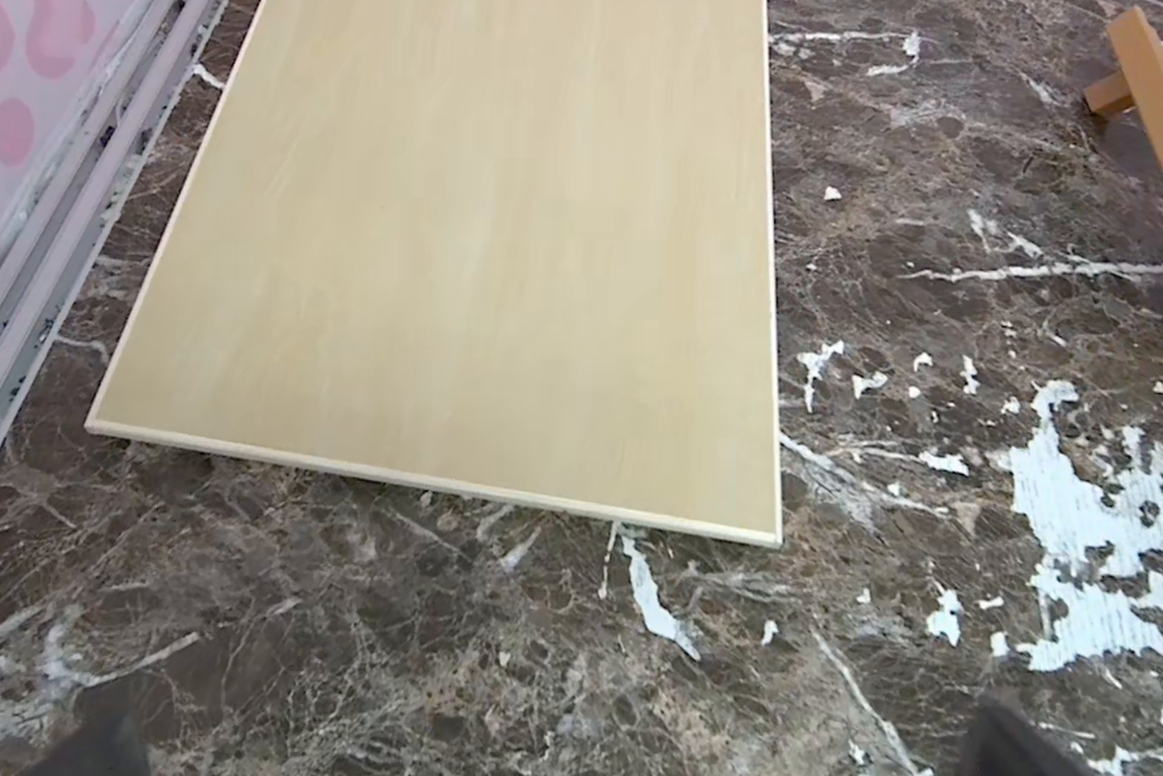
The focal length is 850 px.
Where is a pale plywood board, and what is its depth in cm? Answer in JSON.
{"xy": [455, 292], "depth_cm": 41.7}
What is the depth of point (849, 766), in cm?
33.7
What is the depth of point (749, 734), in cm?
33.9
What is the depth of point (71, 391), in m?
0.375
